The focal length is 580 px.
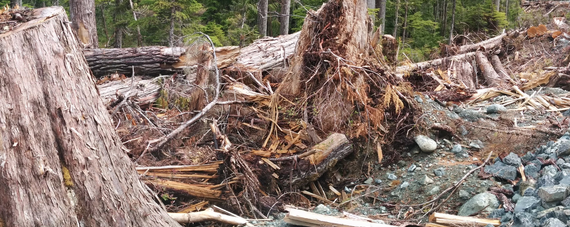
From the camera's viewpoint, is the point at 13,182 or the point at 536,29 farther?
the point at 536,29

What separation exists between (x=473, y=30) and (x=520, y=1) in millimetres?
5259

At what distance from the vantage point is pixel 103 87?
22.6ft

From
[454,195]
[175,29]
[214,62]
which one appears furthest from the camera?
[175,29]

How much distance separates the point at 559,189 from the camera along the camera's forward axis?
4246mm

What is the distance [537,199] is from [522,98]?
393 cm

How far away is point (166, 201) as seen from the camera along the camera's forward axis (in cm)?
472

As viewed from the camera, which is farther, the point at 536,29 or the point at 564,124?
the point at 536,29

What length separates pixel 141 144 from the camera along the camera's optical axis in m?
5.34

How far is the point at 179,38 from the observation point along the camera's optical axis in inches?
674

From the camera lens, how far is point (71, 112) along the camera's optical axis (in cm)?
333

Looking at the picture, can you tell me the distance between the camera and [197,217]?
4315 millimetres

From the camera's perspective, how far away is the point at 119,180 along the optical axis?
3.55 metres

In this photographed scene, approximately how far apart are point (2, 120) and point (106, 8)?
2067 cm

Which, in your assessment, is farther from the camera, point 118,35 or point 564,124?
point 118,35

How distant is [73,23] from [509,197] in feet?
25.5

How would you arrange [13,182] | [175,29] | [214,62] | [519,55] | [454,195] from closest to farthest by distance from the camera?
1. [13,182]
2. [454,195]
3. [214,62]
4. [519,55]
5. [175,29]

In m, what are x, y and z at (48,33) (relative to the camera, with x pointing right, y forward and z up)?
(-1.40, 3.31, 0.47)

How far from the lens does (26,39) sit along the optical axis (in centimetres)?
319

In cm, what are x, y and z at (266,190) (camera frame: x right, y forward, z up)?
(-18, 519, -68)

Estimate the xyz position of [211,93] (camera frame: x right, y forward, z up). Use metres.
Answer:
(-0.84, 6.56, 0.23)

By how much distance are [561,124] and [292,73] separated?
2.93m

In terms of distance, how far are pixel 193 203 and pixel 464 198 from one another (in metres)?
2.21
